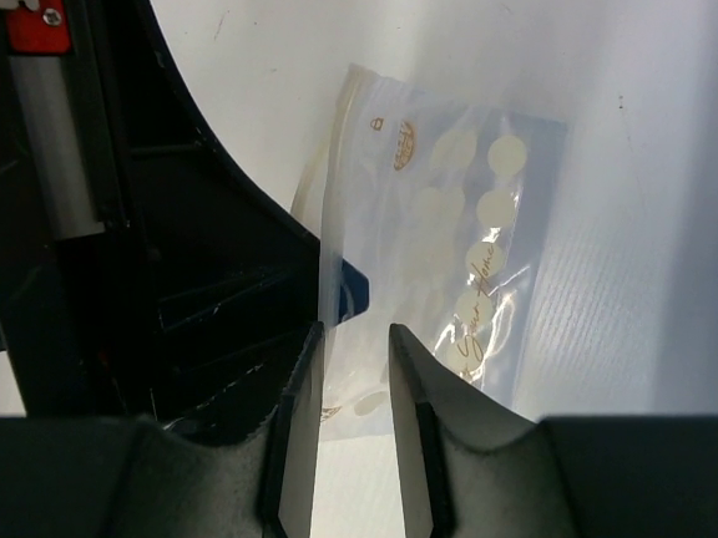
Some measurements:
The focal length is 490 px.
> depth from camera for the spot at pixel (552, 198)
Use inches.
9.5 inches
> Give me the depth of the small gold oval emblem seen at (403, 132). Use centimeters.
26.0 centimeters
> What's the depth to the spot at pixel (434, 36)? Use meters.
0.255 meters
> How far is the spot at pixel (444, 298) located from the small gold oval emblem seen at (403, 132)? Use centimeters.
9.1 centimeters
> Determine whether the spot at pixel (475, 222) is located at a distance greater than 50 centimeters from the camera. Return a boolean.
false
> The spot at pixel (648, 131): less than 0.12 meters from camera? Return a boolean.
false
